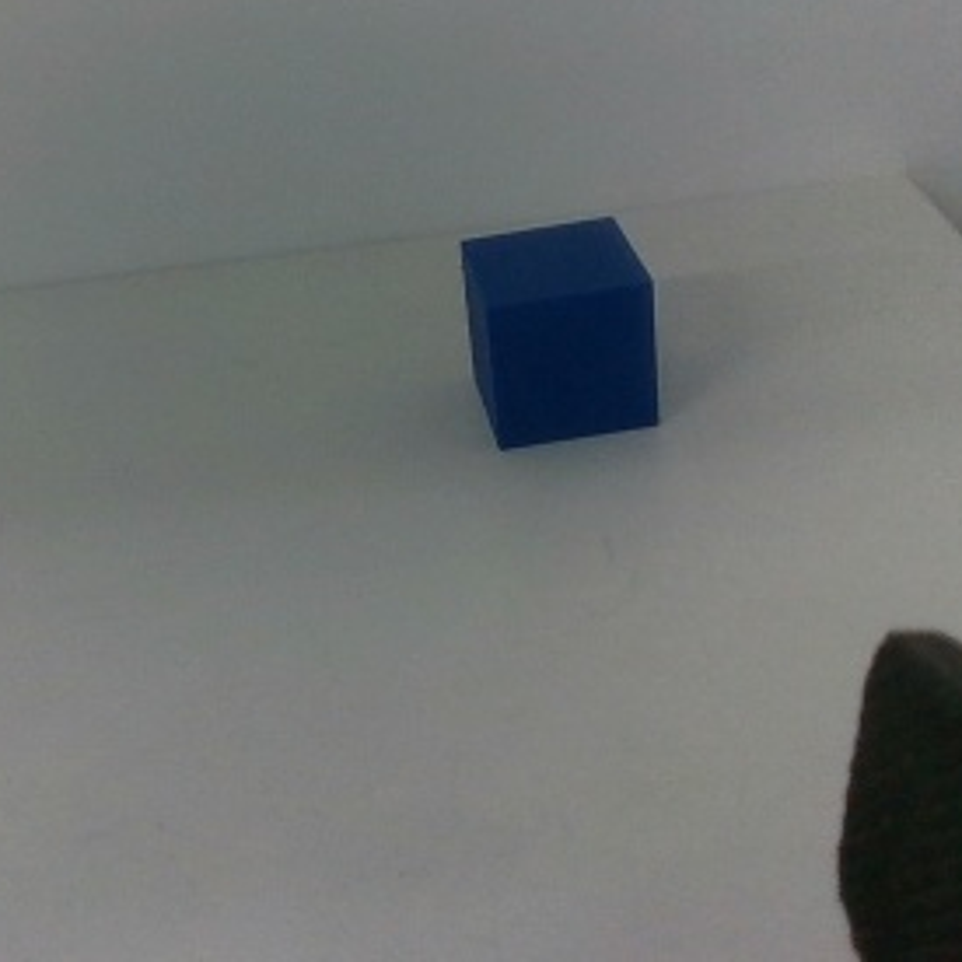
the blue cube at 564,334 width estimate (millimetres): 55
